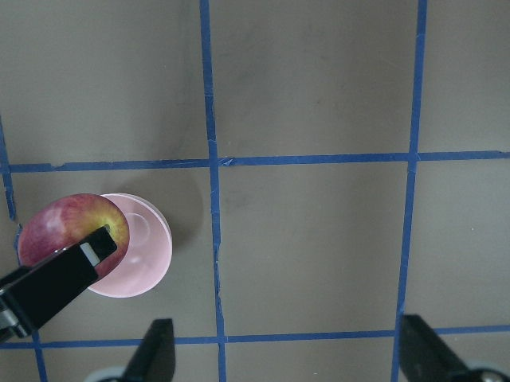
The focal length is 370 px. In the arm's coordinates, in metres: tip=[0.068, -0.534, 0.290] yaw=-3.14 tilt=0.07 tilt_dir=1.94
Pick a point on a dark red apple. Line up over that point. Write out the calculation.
Dark red apple: at (73, 216)
Spot straight below the gripper: (262, 199)
Offset right in the picture ~ -0.153 m
Offset up in the picture ~ 0.019 m (measured parallel to the ground, though from here the point appears below the landing spot)
Picture right, in the arm's axes = (cos(yaw), sin(yaw)) = (cos(-3.14), sin(-3.14)) = (-1.000, -0.002)
Picture up, in the arm's axes = (-sin(yaw), cos(yaw)) = (0.002, -1.000)
Move = offset right * picture right + offset up * picture up = -0.153 * (-1.000, -0.002) + 0.019 * (0.002, -1.000) = (0.153, -0.019) m
Target = tip + move = (0.068, -0.534) + (0.153, -0.019) = (0.221, -0.553) m
Distance to move = sqrt(0.153**2 + (-0.019)**2) = 0.154 m
Lined up before the move (within 0.02 m)? 0.154 >= 0.02, so no
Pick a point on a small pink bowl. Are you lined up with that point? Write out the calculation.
Small pink bowl: at (144, 266)
Spot straight below the gripper: (262, 199)
Offset right in the picture ~ -0.145 m
Offset up in the picture ~ -0.078 m
Picture right, in the arm's axes = (cos(yaw), sin(yaw)) = (cos(-3.14), sin(-3.14)) = (-1.000, -0.002)
Picture up, in the arm's axes = (-sin(yaw), cos(yaw)) = (0.002, -1.000)
Move = offset right * picture right + offset up * picture up = -0.145 * (-1.000, -0.002) + (-0.078) * (0.002, -1.000) = (0.145, 0.078) m
Target = tip + move = (0.068, -0.534) + (0.145, 0.078) = (0.213, -0.456) m
Distance to move = sqrt(0.145**2 + 0.078**2) = 0.165 m
Lined up (within 0.02 m)? 0.165 >= 0.02, so no
